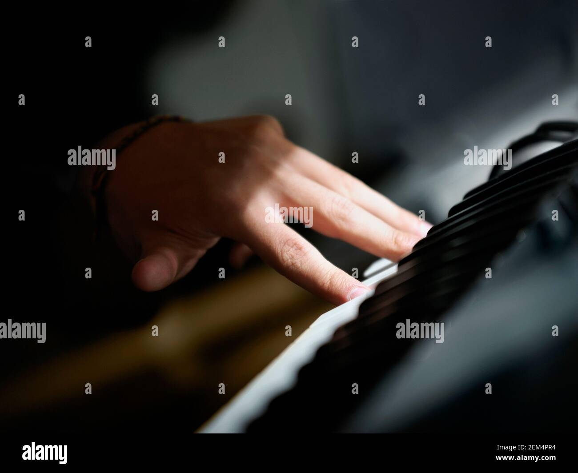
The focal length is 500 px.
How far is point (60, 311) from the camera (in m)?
0.23
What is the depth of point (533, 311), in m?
0.14
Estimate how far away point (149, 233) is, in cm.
21.9
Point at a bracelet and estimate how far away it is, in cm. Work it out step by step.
Pixel: (119, 150)
Edge pixels: (96, 236), (157, 115)
Span in pixels = sqrt((157 - 96)^2 + (236 - 115)^2) = 136 px
Actual span: about 6.3 cm
Distance from the camera = focal length * actual span / span in pixels = 500 * 6.3 / 136 = 23.2 cm
